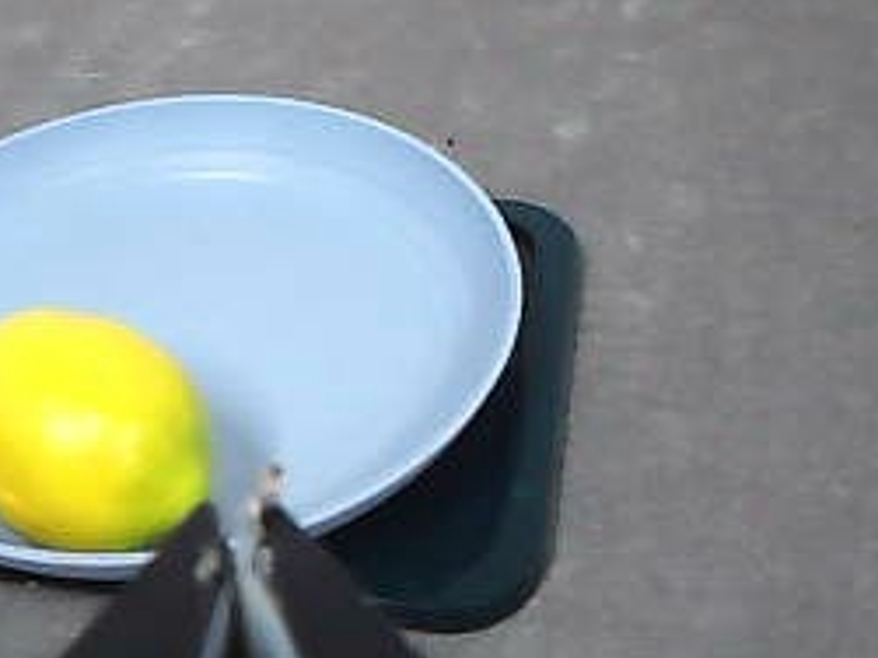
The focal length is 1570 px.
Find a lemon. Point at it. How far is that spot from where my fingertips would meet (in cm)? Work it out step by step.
Where the fingertips would meet: at (250, 618), depth ≈ 12.3 cm
Lemon: at (75, 421), depth ≈ 36.6 cm
Ahead = object depth - fingertip depth = 36.6 - 12.3 = 24.3 cm
Right of the fingertips ≈ -3.9 cm
Down from the fingertips ≈ 1.3 cm
Straight-line distance = √(ahead² + right² + down²) = √(24.3² + (-3.9)² + 1.3²) = 24.6 cm
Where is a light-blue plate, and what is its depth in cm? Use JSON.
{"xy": [306, 253], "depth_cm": 47.9}
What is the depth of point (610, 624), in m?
0.375
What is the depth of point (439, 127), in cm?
54.9
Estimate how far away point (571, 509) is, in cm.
40.5
